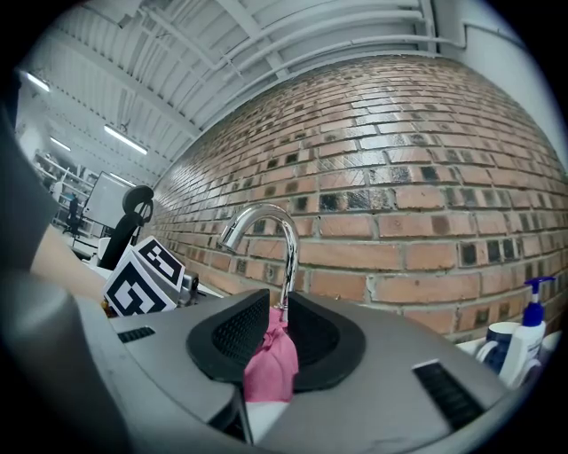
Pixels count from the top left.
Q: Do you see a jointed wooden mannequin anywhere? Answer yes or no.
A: no
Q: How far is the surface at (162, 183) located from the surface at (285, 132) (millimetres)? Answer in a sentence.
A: As the crow flies, the surface at (162, 183) to the surface at (285, 132) is 2663 mm.
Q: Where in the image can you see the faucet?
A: (291, 249)
